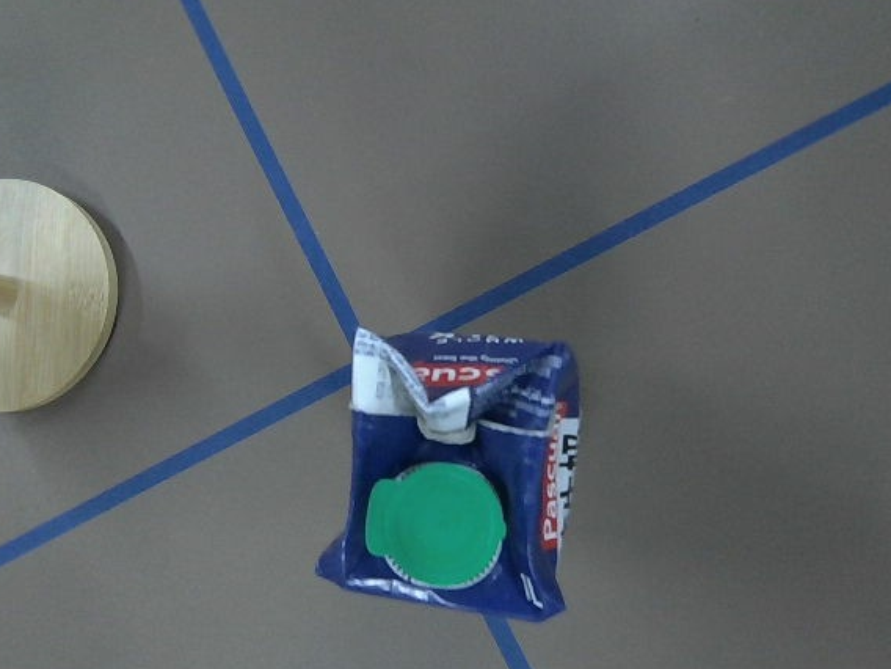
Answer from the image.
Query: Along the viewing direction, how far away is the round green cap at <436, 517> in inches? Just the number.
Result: 7.3
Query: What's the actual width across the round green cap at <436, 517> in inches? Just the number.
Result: 1.4
